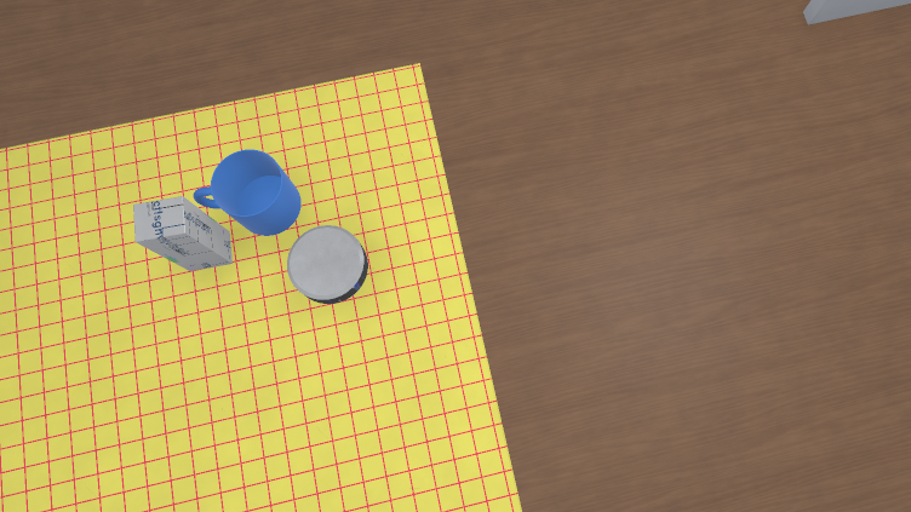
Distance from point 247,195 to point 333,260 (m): 0.145
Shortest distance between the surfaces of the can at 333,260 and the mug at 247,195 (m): 0.028
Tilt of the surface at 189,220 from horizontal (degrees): 89
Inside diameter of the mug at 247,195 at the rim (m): 0.074
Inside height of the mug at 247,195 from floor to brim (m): 0.077
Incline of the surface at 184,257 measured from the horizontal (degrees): 90
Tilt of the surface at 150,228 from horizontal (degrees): 0
